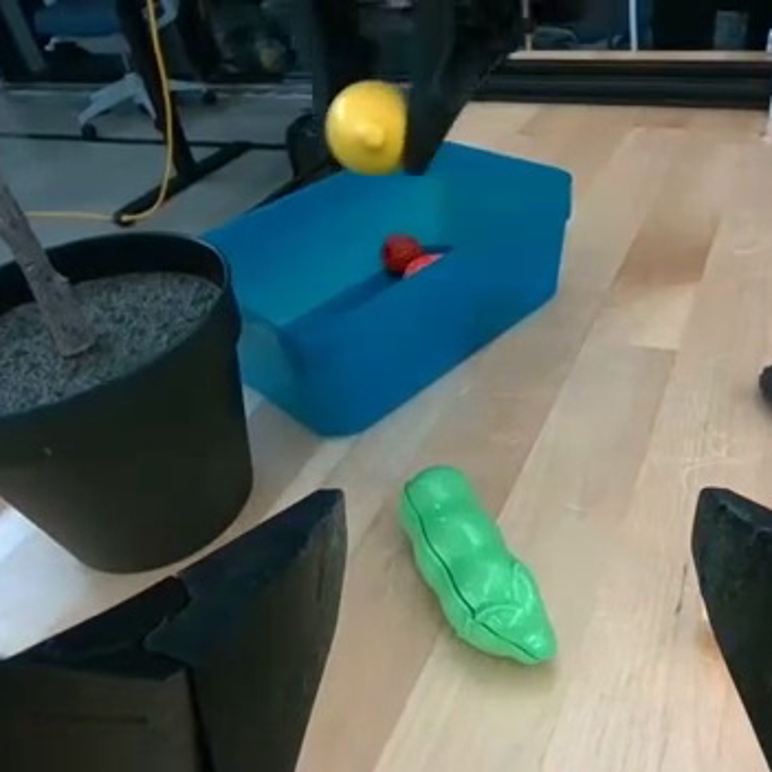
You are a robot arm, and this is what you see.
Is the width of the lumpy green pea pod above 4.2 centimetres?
nope
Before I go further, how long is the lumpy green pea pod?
7.8 centimetres
